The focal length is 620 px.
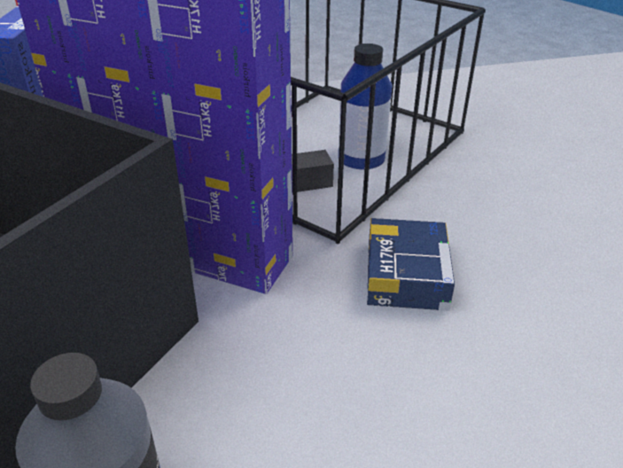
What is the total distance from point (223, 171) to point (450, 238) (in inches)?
9.61

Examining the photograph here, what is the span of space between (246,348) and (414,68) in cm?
231.2

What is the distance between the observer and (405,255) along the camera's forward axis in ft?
1.733

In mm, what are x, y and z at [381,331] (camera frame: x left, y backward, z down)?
(-57, -501, 79)

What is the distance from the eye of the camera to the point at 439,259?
0.525 m

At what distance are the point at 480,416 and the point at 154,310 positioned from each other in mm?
244

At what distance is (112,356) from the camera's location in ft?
1.385

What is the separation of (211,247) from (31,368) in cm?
19.6

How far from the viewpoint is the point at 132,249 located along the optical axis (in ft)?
1.325

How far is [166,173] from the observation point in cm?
40.9

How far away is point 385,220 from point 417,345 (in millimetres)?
128

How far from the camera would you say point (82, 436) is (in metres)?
0.293

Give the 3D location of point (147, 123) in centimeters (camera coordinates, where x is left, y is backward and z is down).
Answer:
(12.6, -47.2, -8.5)

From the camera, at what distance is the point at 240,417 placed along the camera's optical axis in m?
0.435

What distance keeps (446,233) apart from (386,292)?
0.281ft

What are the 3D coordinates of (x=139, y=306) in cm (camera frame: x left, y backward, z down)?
(12.0, -43.0, 5.0)

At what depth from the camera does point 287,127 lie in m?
0.484

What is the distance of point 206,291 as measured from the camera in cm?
53.6
